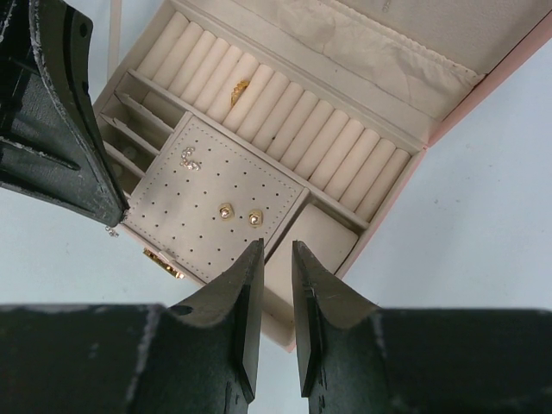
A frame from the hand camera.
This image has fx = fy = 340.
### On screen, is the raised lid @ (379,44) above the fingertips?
Yep.

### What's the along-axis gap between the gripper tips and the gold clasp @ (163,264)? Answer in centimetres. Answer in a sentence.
Projected onto the approach axis, the distance from the fingertips to the gold clasp @ (163,264) comes to 4.3 cm.

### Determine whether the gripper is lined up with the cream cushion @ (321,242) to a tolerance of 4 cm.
Nope.

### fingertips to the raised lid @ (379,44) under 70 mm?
Nope.

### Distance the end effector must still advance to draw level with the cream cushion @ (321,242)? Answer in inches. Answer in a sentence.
Along the tool axis, the cream cushion @ (321,242) sits beyond the tool tip by 1.9 in.

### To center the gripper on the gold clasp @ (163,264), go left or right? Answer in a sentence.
The gold clasp @ (163,264) is positioned to the gripper's left.

